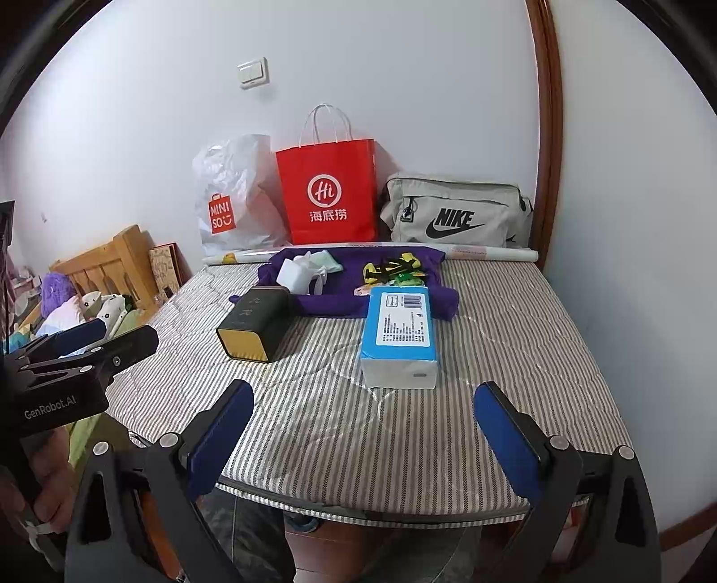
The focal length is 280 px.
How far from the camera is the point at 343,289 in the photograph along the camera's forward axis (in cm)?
53.5

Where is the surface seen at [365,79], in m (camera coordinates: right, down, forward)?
(0.001, -0.572, 0.531)

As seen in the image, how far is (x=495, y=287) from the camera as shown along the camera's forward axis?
20.24 inches

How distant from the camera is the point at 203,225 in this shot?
0.66 metres

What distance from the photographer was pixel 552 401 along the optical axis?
0.29m

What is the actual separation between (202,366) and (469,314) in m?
0.45

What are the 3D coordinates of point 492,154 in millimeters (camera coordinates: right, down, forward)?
(347, -409, 615)

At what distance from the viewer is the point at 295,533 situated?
2.014 ft

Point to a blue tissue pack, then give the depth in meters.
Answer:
(402, 331), 0.339 meters

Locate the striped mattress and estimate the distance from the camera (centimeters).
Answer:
(516, 341), 38.8 centimeters

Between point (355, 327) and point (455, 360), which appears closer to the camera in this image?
point (455, 360)

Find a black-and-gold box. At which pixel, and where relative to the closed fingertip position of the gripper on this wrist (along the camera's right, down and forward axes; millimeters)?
(255,323), offset (-154, -11, 237)

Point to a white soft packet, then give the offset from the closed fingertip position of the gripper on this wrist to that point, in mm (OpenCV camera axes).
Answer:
(296,274), offset (-120, -90, 342)

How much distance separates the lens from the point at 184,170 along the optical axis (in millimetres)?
697

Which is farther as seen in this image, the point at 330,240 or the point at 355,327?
the point at 330,240

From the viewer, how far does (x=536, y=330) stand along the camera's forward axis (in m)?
0.40

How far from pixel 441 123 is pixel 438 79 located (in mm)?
126

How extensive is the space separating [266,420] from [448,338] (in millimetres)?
286

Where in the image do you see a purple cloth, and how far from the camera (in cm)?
[341,300], 45.3 cm

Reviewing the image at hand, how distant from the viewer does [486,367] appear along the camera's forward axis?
0.35 metres

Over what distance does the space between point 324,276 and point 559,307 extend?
0.47 m

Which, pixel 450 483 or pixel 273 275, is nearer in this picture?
pixel 450 483
